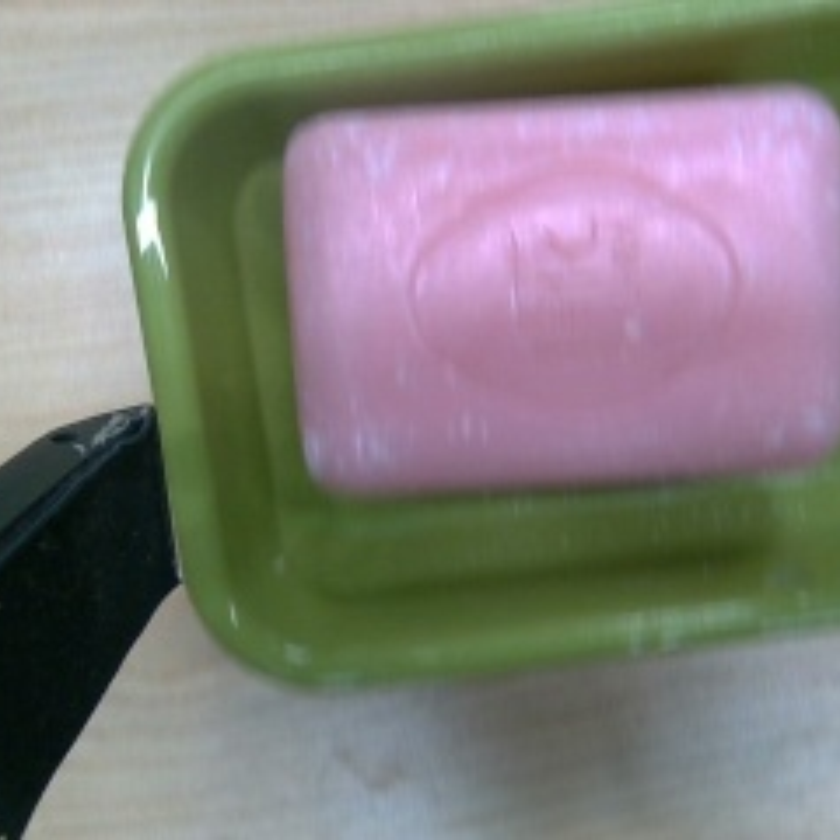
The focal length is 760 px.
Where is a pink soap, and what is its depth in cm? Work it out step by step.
Position in the image: (565, 257)
Endpoints: (559, 98), (582, 483)
Apparent size = √((582 - 559)² + (483 - 98)²) = 386 px
Physical size ≈ 5.2 cm
Distance = focal length · physical size / apparent size = 760 · 5.2 / 386 = 10.2 cm
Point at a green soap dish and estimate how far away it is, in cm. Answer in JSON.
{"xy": [355, 589], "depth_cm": 12.5}
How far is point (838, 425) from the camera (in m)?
0.102
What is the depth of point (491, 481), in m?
0.104
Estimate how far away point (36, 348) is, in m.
0.143
